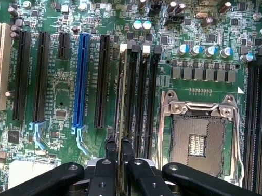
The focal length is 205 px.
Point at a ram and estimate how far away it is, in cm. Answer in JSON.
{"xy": [120, 92], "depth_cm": 20.2}
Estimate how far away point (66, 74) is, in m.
0.21
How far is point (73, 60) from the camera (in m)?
0.21
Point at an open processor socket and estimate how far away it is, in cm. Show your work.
Location: (197, 138)
Endpoints: (157, 134), (239, 140)
Apparent span = √((239 − 157)² + (140 − 134)²) = 82 px
Physical span ≈ 7.7 cm
Depth = focal length × physical span ÷ apparent span = 205 × 7.7 ÷ 82 = 19.2 cm
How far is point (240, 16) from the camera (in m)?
0.20
